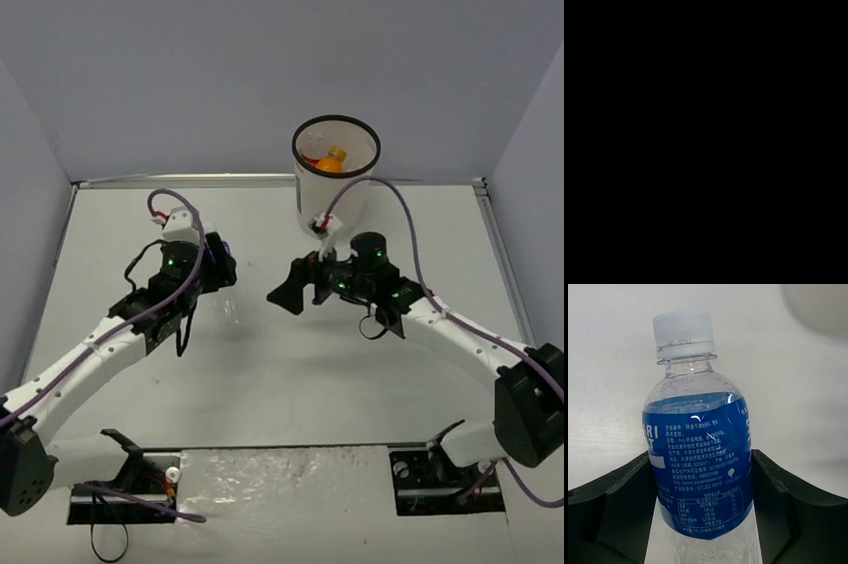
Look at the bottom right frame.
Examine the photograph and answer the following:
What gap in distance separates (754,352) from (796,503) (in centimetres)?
33.4

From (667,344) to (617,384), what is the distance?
21.8 centimetres

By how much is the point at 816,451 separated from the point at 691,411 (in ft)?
1.078

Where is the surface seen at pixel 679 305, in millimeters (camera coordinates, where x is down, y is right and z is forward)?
(-176, -42, 342)

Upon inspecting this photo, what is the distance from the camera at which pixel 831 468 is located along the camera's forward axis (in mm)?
371

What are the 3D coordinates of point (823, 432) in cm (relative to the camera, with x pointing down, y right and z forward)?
(1.5, 19.4, 37.7)

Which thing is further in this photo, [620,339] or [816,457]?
[816,457]

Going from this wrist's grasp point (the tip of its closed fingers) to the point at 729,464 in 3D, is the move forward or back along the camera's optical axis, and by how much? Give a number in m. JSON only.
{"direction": "back", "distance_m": 0.043}

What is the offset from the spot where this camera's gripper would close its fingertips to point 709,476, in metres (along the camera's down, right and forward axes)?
(0.005, 0.002, -0.045)

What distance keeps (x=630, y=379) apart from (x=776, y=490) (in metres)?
0.272

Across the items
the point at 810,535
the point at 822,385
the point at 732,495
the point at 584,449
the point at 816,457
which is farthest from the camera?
the point at 822,385

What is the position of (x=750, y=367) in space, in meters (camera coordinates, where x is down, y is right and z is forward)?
(-0.089, 0.067, 0.359)

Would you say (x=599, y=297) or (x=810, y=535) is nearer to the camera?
(x=810, y=535)

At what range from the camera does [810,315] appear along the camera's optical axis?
35.7 centimetres

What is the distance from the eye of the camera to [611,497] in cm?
7.8

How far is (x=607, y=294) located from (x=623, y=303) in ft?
0.075

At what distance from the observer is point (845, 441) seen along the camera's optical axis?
38.7cm

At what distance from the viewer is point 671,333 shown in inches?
4.23

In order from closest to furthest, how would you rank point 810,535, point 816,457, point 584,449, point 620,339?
point 810,535 → point 584,449 → point 620,339 → point 816,457

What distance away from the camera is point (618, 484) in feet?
0.288

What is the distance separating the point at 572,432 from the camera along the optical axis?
28.0 cm

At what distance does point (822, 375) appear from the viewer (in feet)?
1.296

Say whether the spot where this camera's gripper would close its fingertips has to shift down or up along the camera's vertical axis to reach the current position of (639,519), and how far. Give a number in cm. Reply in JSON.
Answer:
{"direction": "down", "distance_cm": 2.5}

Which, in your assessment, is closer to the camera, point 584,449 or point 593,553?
point 593,553

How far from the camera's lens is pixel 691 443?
0.331ft

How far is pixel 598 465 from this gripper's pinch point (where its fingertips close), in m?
0.190

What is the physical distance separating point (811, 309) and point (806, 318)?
0.021 metres
